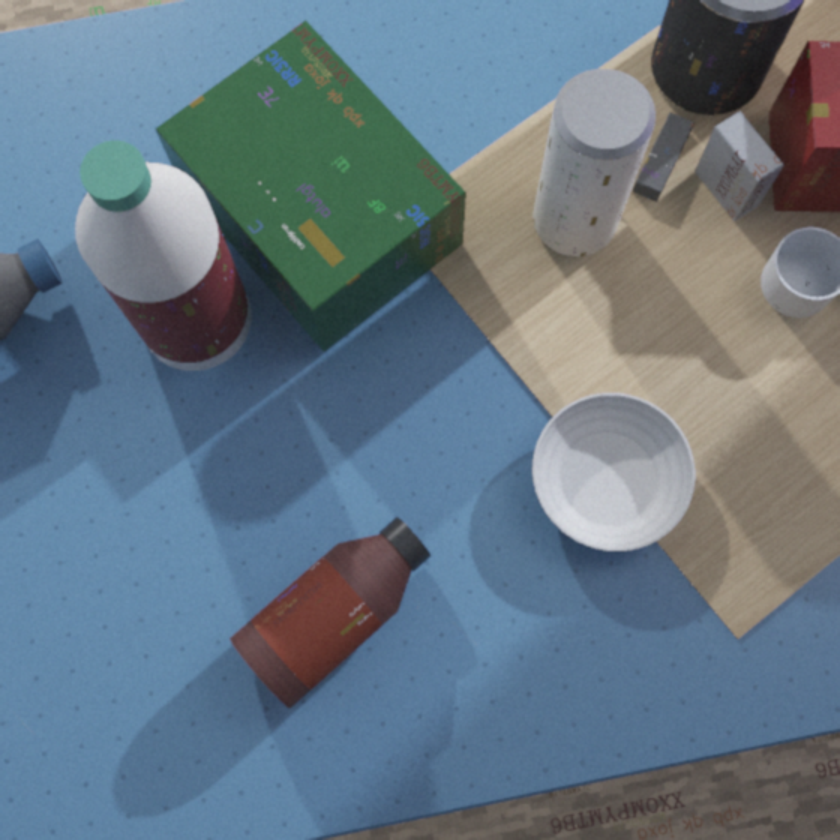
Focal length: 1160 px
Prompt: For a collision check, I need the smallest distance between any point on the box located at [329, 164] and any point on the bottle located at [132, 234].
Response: 0.012 meters

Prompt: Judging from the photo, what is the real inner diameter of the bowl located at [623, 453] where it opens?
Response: 0.090 meters

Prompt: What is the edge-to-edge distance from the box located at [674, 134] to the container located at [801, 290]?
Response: 0.078 meters

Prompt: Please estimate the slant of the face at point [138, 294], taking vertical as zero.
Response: 1°

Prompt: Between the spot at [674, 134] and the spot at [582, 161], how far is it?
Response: 0.152 meters

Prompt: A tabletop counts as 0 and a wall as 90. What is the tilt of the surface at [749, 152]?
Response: 1°

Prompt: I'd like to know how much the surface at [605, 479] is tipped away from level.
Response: 0°

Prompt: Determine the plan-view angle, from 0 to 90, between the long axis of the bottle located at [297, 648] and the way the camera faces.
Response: 50°

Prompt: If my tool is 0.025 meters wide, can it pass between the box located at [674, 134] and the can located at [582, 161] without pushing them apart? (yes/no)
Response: No

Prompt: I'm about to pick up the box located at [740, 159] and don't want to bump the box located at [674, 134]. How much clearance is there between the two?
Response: 0.013 meters

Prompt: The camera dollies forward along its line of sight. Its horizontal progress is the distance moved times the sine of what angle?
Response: 15°

